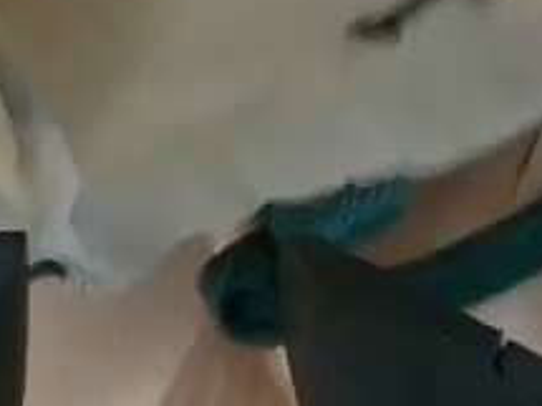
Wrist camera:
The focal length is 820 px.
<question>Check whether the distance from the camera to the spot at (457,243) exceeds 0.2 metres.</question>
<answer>nope</answer>
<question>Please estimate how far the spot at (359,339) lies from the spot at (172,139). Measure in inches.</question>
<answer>Approximately 1.5 inches.</answer>
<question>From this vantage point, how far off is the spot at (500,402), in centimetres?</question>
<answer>Roughly 6.9 centimetres from the viewpoint.</answer>
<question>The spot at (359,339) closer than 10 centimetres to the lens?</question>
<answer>yep</answer>
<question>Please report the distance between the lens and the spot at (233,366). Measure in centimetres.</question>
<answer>The camera is 16.8 centimetres from the spot at (233,366).</answer>
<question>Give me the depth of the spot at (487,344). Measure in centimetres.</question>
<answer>8.0 centimetres.</answer>
